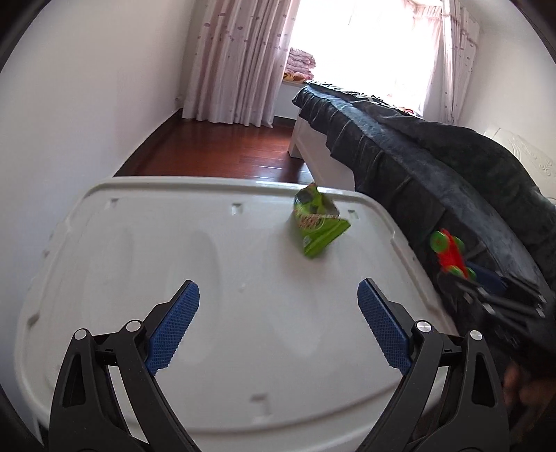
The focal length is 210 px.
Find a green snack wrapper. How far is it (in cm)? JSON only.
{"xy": [317, 227], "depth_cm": 30.5}
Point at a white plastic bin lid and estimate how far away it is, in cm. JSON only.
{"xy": [215, 264], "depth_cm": 25.9}
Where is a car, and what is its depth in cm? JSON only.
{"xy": [450, 256], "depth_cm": 15.4}
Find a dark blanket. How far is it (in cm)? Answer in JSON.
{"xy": [434, 167], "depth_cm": 36.3}
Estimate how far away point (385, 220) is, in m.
0.415
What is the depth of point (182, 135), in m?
1.364
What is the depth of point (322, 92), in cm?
93.1
